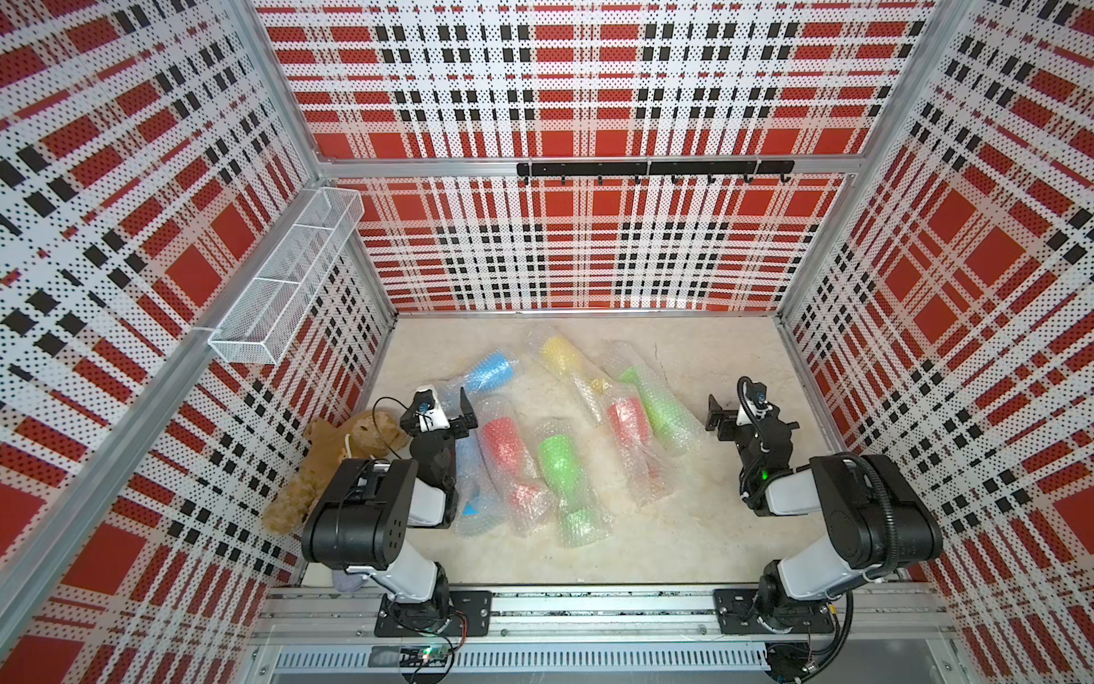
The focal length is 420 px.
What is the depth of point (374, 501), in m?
0.485
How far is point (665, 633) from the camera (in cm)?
74.0
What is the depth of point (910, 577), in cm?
83.0
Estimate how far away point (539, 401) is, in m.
1.047
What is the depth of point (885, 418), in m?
0.890
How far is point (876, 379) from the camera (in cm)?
91.5
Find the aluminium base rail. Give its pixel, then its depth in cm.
(537, 632), 74.4 cm
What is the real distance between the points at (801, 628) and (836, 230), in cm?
86.3
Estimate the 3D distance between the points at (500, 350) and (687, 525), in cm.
57.9
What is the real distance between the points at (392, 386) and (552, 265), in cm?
53.6
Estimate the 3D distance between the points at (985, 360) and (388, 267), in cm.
128.7
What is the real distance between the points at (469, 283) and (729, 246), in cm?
73.0
